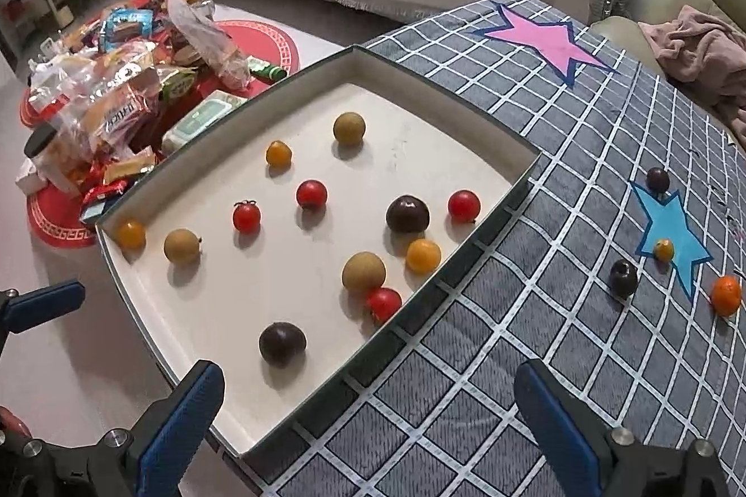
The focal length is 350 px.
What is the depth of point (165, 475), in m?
0.06
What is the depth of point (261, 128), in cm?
28.3
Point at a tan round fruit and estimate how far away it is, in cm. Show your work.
Position in the image: (365, 270)
Edges: (342, 271), (386, 271)
Size in pixels = 386 − 342 = 44 px
Actual size ≈ 2.7 cm
Distance = focal length × actual size ÷ size in pixels = 350 × 2.7 ÷ 44 = 21.5 cm
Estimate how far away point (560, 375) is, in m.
0.20
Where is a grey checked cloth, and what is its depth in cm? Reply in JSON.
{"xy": [412, 476], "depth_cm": 17.6}
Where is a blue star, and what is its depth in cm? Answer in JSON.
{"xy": [659, 227], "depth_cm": 24.6}
